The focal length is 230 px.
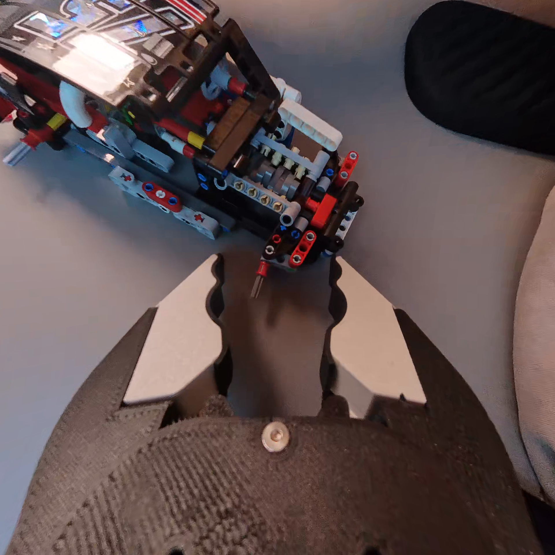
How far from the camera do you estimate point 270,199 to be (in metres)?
0.129

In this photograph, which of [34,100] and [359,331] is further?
[34,100]

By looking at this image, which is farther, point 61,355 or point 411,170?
point 411,170

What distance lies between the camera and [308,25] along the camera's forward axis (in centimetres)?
20.4

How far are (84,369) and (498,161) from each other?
0.344 m

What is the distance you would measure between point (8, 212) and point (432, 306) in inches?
11.13

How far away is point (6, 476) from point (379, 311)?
19.7 centimetres

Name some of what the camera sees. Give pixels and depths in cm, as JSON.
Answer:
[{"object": "pale cushion", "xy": [537, 360], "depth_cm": 16.0}, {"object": "red-capped axle", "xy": [260, 277], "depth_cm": 13.8}]

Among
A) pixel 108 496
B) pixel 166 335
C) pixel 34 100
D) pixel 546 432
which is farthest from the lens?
pixel 546 432

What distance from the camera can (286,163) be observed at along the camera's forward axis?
0.135 metres

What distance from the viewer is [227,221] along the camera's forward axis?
0.492ft

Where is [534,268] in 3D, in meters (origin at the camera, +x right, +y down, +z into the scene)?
(0.197, -0.007, 0.178)

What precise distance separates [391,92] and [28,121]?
259mm

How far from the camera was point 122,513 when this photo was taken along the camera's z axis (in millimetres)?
40

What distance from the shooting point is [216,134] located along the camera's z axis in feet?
0.372

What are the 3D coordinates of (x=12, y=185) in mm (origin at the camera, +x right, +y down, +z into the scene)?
(-165, -58, 145)

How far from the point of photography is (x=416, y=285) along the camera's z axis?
16.9 centimetres

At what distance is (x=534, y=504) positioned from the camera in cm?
13.5
